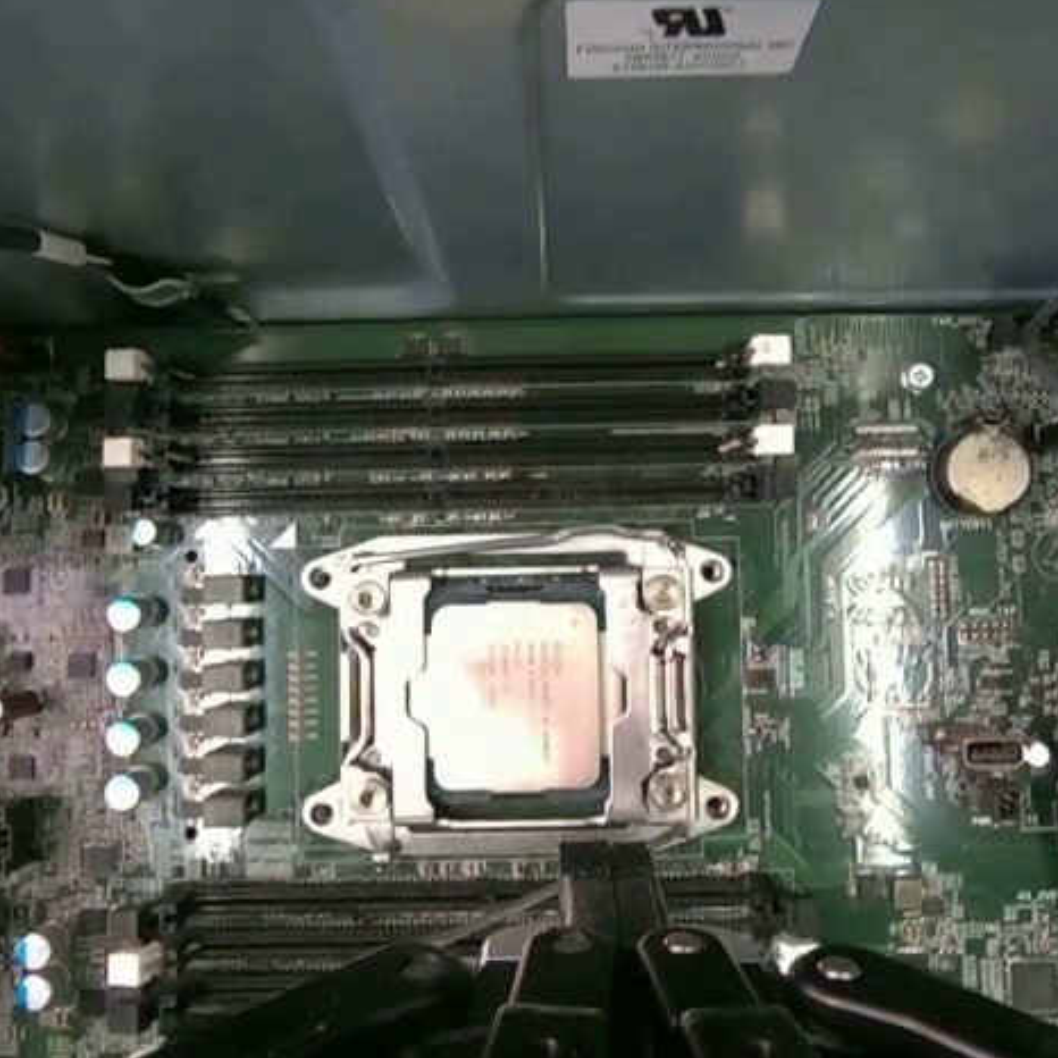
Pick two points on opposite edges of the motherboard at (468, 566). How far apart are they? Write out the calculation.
Real size ≈ 14.2 cm
Edges: (463, 323), (476, 917)
Size in pixels = √((476 - 463)² + (917 - 323)²) = 594 px
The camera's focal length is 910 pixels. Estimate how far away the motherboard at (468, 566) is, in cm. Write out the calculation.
Depth = focal length · real size / size in pixels = 910 · 14.2 / 594 = 21.8 cm
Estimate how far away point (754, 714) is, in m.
0.215
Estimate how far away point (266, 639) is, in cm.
21.6
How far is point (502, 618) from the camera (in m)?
0.208
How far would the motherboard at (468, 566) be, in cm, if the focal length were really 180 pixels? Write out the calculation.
Depth = focal length · real size / size in pixels = 180 · 14.2 / 594 = 4.3 cm
